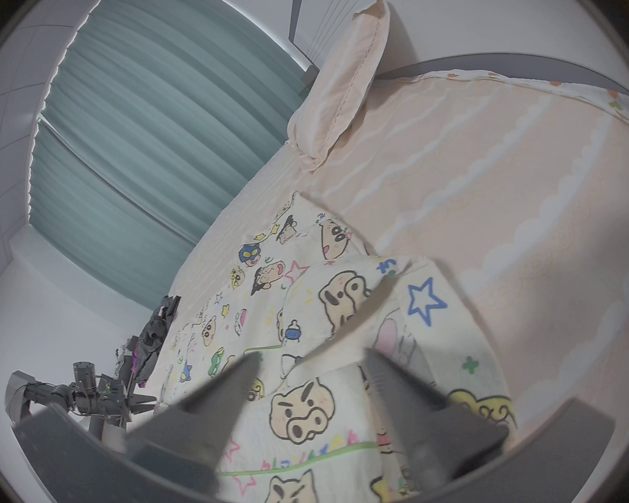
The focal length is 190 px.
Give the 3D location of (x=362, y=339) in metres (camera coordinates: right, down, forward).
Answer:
(0.035, 0.063, 0.126)

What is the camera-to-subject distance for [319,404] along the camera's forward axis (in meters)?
0.095

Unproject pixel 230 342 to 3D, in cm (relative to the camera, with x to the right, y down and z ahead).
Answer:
(-11.6, 12.6, 22.9)

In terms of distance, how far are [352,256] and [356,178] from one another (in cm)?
14.7

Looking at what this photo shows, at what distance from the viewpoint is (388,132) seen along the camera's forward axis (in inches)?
10.25

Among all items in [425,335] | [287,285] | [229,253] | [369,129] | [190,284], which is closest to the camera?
[425,335]

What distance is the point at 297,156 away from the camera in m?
0.533

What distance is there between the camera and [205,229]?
5.270 feet

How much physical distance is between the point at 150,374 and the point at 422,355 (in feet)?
3.034

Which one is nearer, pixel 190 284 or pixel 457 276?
pixel 457 276

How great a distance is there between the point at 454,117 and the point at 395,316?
0.257 metres

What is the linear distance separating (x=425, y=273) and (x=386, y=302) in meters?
0.038

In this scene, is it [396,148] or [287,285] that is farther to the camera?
[396,148]

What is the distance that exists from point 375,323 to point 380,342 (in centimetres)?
1.5

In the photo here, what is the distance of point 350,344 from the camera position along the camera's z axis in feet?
0.423

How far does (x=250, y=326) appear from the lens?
0.205m

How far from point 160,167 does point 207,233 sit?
2.573 ft

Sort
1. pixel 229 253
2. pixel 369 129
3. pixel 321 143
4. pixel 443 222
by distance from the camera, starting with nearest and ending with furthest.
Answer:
pixel 443 222, pixel 369 129, pixel 321 143, pixel 229 253

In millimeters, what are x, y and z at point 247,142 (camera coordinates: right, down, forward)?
(-513, -850, 1294)

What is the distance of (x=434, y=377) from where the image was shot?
0.243 feet

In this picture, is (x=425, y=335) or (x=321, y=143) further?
(x=321, y=143)

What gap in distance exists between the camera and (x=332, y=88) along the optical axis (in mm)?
331

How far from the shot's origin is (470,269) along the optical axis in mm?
99
